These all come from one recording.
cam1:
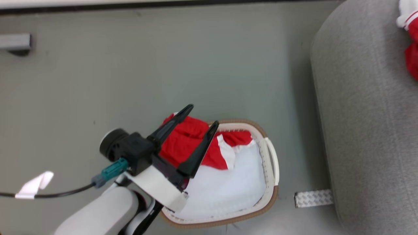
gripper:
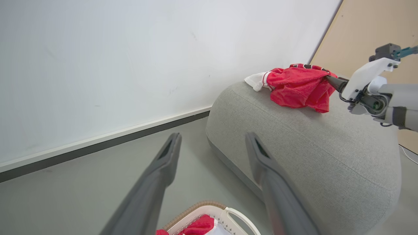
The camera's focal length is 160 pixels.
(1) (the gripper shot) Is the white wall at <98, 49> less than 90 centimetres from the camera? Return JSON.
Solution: {"value": true}
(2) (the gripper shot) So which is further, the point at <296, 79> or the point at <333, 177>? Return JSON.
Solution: {"value": "point at <296, 79>"}
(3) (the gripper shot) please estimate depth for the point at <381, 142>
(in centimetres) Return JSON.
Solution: {"value_cm": 40.6}
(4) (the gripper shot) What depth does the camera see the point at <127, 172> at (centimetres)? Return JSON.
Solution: {"value_cm": 57.8}
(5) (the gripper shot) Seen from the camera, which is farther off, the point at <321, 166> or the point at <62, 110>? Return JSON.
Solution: {"value": "point at <62, 110>"}
